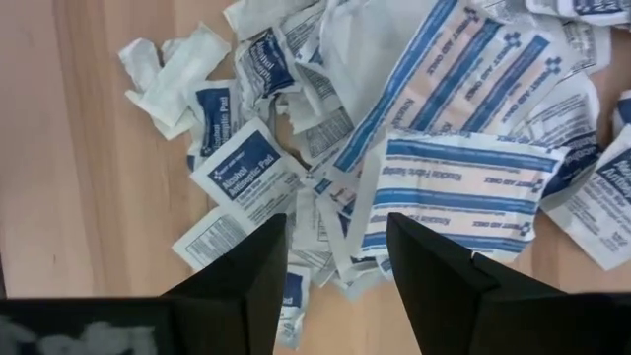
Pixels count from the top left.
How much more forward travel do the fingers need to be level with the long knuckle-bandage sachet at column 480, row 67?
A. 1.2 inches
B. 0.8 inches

A.

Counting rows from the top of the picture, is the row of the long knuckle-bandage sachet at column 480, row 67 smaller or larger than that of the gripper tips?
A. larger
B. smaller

B.

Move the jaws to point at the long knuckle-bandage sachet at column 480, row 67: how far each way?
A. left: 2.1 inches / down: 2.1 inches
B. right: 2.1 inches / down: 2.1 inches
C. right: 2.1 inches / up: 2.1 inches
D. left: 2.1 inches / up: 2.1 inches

C.

